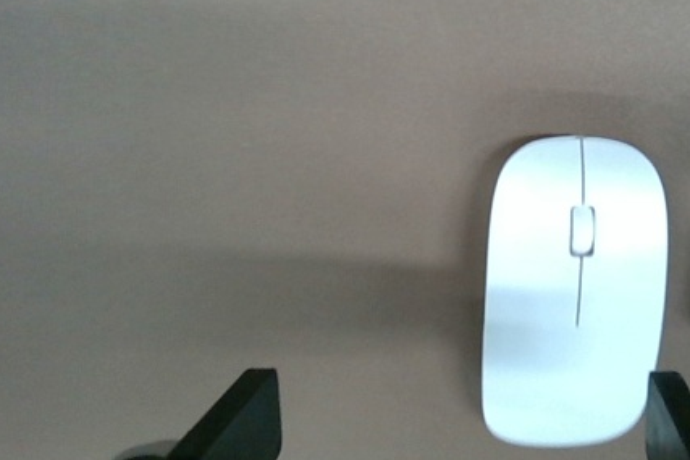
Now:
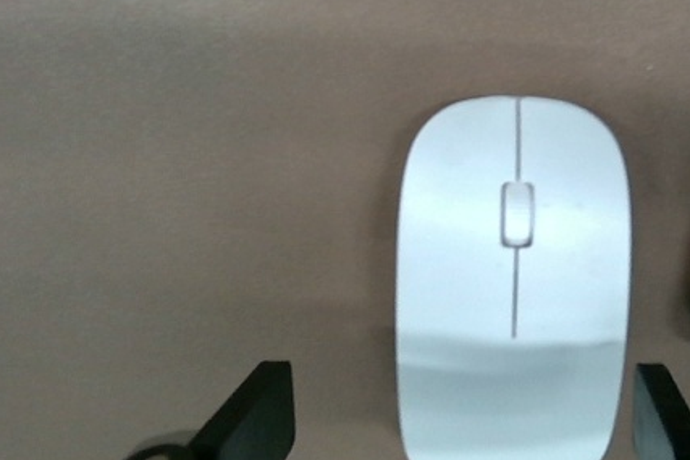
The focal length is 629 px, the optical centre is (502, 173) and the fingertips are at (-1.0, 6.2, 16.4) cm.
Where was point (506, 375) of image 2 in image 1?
[568, 355]
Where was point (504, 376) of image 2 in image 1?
[567, 356]
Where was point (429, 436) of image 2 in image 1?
[503, 401]
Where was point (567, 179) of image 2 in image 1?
[621, 204]
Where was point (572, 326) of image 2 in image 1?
[622, 319]
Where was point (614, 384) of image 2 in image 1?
[651, 364]
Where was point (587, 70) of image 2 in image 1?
[632, 112]
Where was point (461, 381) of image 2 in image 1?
[532, 359]
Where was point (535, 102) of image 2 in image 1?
[596, 141]
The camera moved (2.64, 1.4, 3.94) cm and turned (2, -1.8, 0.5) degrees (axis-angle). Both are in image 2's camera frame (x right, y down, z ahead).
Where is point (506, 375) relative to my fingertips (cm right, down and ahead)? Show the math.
Same point in image 1: (568, 355)
Lens distortion: small
Corrected for the turn = (568, 355) rotated by (-2, 1.8, -0.5) degrees = (591, 379)
Disparity in x = 591 − 506 = 85 px
Pixels from centre = 591 − 502 = 89 px
Depth = (focal length × move right − pixels from centre × move ahead) / disparity = (629 × 2.64 − 89 × 3.94) / 85 = (1660.56 − 350.66) / 85 = 1309.9 / 85 = 15.4 cm
Right of the camera = (x − centre x) × depth / focal length = (506 − 502) × 15.4 / 629 = 0.1 cm
Down from the camera = (y − centre y) × depth / focal length = (375 − 173) × 15.4 / 629 = 4.9 cm
From the fingertips = (right, down, depth) − fingertips = (0.1, 4.9, 15.4) − (-1.0, 6.2, 16.4) = (1.1, -1.3, -1.0) cm
Between the fingers? maybe
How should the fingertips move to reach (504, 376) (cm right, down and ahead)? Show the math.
Same point in image 1: (567, 356)
Lens distortion: small
Corrected for the turn = (567, 356) rotated by (-2, 1.8, -0.5) degrees = (590, 380)
Disparity in x = 590 − 504 = 86 px
Pixels from centre = 590 − 502 = 88 px
Depth = (focal length × move right − pixels from centre × move ahead) / disparity = (629 × 2.64 − 88 × 3.94) / 86 = (1660.56 − 346.72) / 86 = 1313.84 / 86 = 15.3 cm
Right of the camera = (x − centre x) × depth / focal length = (504 − 502) × 15.3 / 629 = 0.0 cm
Down from the camera = (y − centre y) × depth / focal length = (376 − 173) × 15.3 / 629 = 4.9 cm
From the fingertips = (right, down, depth) − fingertips = (0.0, 4.9, 15.3) − (-1.0, 6.2, 16.4) = (1.0, -1.3, -1.1) cm
Between the fingers? maybe
